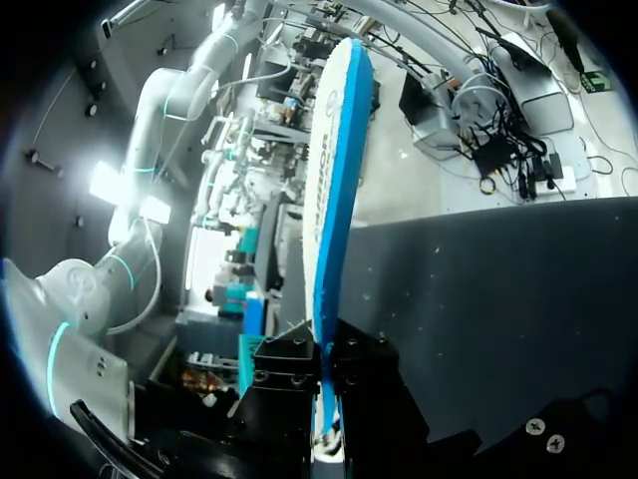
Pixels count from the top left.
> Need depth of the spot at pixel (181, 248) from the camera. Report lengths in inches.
158.4 in
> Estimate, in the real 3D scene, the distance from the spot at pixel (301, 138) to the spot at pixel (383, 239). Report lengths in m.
2.047 m
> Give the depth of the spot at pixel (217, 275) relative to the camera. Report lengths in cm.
393.5 cm
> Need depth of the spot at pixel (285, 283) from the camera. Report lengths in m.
0.799 m
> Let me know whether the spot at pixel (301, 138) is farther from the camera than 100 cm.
yes
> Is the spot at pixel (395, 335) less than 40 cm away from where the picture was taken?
yes
